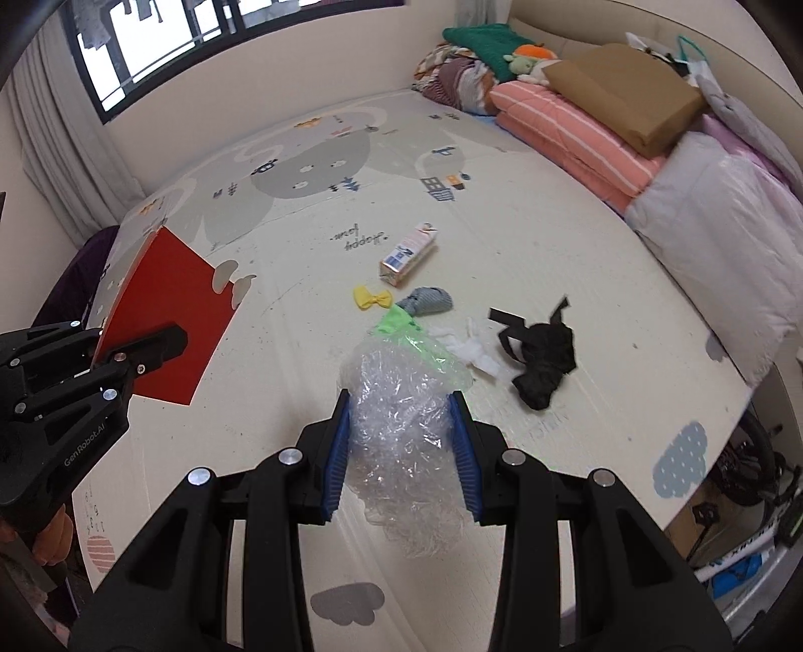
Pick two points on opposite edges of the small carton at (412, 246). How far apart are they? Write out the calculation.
Actual size ≈ 12.7 cm
Edge pixels: (384, 280), (431, 225)
Size in the image = √((431 − 384)² + (280 − 225)²) = 72 px
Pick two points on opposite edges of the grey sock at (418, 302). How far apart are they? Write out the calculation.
Actual size ≈ 8.3 cm
Edge pixels: (398, 306), (450, 296)
Size in the image = √((450 − 398)² + (306 − 296)²) = 53 px
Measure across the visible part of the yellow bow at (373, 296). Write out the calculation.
Actual size ≈ 6.4 cm
Edge pixels: (354, 299), (392, 295)
Size in the image = √((392 − 354)² + (299 − 295)²) = 38 px
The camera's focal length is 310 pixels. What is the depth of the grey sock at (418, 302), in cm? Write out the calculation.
Depth = focal length × actual size ÷ size in the image = 310 × 8.3 ÷ 53 = 48.5 cm
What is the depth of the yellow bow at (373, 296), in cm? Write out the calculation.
Depth = focal length × actual size ÷ size in the image = 310 × 6.4 ÷ 38 = 52.2 cm
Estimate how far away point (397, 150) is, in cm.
78.4
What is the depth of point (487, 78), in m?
0.815
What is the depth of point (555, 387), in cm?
36.7
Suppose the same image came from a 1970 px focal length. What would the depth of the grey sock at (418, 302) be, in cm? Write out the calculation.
Depth = focal length × actual size ÷ size in the image = 1970 × 8.3 ÷ 53 = 308.5 cm
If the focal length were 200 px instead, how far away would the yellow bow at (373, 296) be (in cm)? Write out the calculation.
Depth = focal length × actual size ÷ size in the image = 200 × 6.4 ÷ 38 = 33.7 cm
